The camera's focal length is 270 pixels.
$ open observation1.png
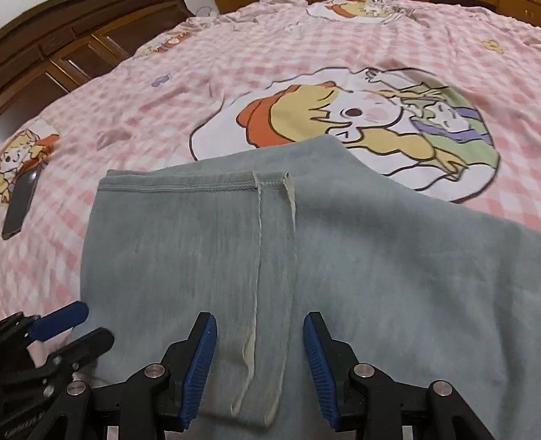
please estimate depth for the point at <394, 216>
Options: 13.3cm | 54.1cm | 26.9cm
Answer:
13.3cm
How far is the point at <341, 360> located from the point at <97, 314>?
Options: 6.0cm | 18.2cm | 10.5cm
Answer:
18.2cm
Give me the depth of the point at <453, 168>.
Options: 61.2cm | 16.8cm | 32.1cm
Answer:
16.8cm
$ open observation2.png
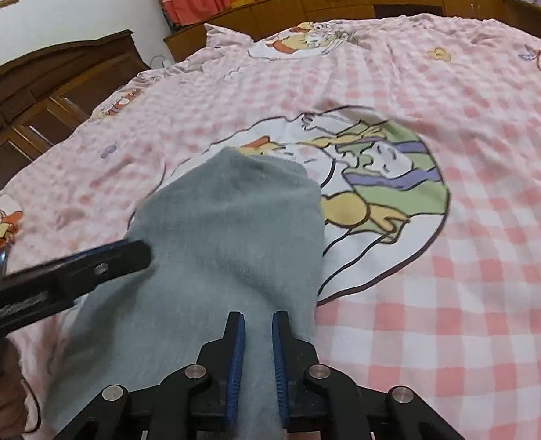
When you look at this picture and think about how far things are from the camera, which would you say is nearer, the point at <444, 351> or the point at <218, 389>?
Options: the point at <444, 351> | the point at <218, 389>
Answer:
the point at <218, 389>
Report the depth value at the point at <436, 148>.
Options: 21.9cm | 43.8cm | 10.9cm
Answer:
21.9cm
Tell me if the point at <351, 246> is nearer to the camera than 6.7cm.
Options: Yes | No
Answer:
No
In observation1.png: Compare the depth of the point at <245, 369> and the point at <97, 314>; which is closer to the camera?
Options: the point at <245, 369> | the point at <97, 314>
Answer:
the point at <245, 369>
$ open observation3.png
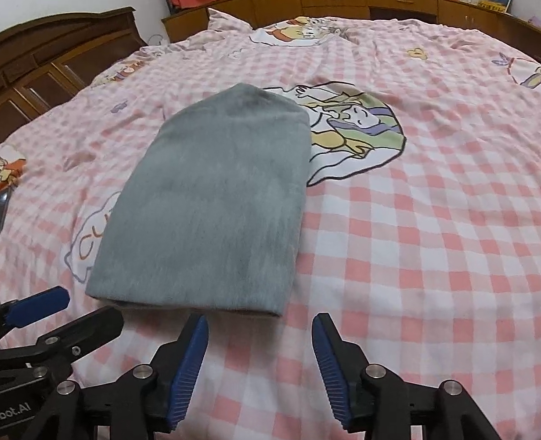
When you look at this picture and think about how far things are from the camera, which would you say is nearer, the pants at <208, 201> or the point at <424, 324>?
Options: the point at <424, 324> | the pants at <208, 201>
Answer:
the point at <424, 324>
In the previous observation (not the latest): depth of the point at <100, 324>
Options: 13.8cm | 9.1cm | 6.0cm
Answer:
13.8cm
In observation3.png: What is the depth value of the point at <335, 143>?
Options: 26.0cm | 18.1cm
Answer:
26.0cm
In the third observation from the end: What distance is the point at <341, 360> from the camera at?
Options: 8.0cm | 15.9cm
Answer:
8.0cm
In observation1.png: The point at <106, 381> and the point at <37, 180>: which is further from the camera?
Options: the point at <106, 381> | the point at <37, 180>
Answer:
the point at <37, 180>
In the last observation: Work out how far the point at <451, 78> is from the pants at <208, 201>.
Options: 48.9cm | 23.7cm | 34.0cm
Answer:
48.9cm
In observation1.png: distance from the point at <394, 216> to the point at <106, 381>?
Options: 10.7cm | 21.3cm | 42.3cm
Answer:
21.3cm
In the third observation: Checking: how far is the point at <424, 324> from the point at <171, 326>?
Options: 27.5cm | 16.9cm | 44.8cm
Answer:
16.9cm
